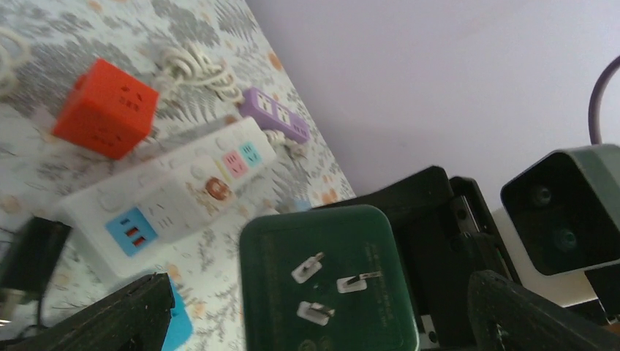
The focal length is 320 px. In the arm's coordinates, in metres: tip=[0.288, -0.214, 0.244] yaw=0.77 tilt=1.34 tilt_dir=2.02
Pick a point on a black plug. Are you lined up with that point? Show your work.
Black plug: at (31, 259)
Spot straight below the gripper: (291, 297)
Error right in the picture ≈ -0.040 m
Error up in the picture ≈ 0.058 m
Picture right, in the arm's axes = (cos(yaw), sin(yaw)) = (cos(0.77), sin(0.77)) = (0.718, 0.696)
Picture up, in the arm's axes = (-sin(yaw), cos(yaw)) = (-0.696, 0.718)
Move = error right · picture right + error up · picture up = -0.040 · (0.718, 0.696) + 0.058 · (-0.696, 0.718) = (-0.069, 0.014) m
New position = tip + move = (0.288, -0.214) + (-0.069, 0.014) = (0.219, -0.200) m
Distance to move = √((-0.069)² + 0.014²) = 0.070 m
Lined up (within 0.02 m)? 0.070 ≥ 0.02, so no
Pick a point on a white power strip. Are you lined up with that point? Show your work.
White power strip: at (151, 205)
Spot straight below the gripper: (291, 297)
Error right in the picture ≈ 0.011 m (as if seen from straight overhead; perspective puts the point's pixel left of the landing spot)
Error up in the picture ≈ 0.123 m
Picture right, in the arm's axes = (cos(yaw), sin(yaw)) = (cos(0.77), sin(0.77)) = (0.718, 0.696)
Picture up, in the arm's axes = (-sin(yaw), cos(yaw)) = (-0.696, 0.718)
Move = error right · picture right + error up · picture up = 0.011 · (0.718, 0.696) + 0.123 · (-0.696, 0.718) = (-0.078, 0.096) m
New position = tip + move = (0.288, -0.214) + (-0.078, 0.096) = (0.210, -0.118) m
Distance to move = √((-0.078)² + 0.096²) = 0.124 m
Lined up (within 0.02 m)? 0.124 ≥ 0.02, so no
